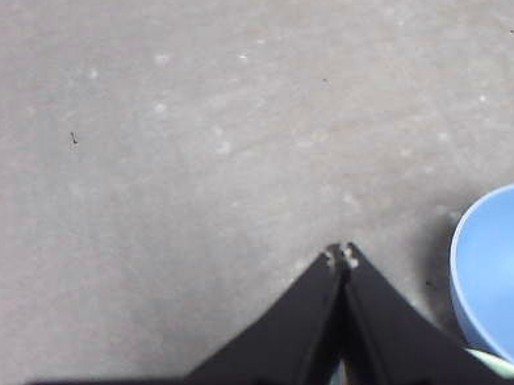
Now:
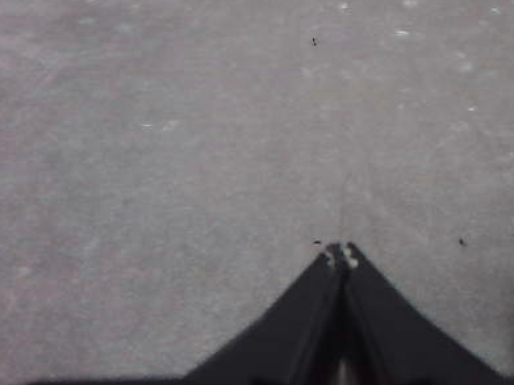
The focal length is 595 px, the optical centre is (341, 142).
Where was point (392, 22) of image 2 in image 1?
[149, 93]
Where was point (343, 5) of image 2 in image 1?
[94, 73]
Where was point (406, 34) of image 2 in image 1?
[164, 109]
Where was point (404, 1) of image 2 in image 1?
[155, 57]
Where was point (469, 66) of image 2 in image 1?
[228, 144]
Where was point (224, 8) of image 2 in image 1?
out of view
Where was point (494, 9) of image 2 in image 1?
[243, 57]
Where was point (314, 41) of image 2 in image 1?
[73, 137]
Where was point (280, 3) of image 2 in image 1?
[24, 79]
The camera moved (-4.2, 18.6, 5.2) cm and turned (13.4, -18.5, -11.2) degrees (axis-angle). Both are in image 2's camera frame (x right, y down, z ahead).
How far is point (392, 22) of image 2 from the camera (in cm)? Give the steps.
In image 1: (149, 93)
Lens distortion: small
Without the rotation = (149, 93) rotated by (-13.4, 18.5, 11.2) degrees = (346, 216)
Parallax in y = 216 - 22 = 194 px
Pixels from centre = 216 - 142 = 74 px
Depth = (focal length · move down - pixels from centre · move ahead) / parallax = (595 · 18.6 - 74 · 5.2) / 194 = (11067 - 384.8) / 194 = 10682.2 / 194 = 55.1 cm
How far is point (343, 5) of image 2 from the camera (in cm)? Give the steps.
In image 1: (94, 73)
Lens distortion: small
Without the rotation = (94, 73) rotated by (-13.4, 18.5, 11.2) degrees = (303, 188)
Parallax in y = 188 - 5 = 183 px
Pixels from centre = 188 - 142 = 46 px
Depth = (focal length · move down - pixels from centre · move ahead) / parallax = (595 · 18.6 - 46 · 5.2) / 183 = (11067 - 239.2) / 183 = 10827.8 / 183 = 59.2 cm
